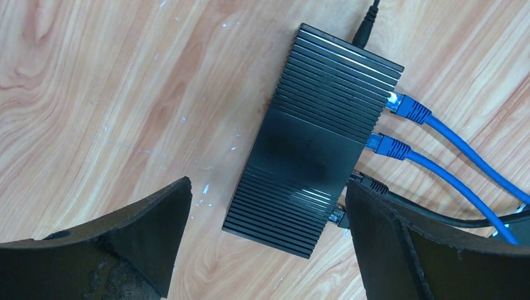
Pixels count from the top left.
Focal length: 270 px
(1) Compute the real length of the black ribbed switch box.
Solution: 5.4 in
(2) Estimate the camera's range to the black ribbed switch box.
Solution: 6.2 in
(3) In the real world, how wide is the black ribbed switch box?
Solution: 2.5 in
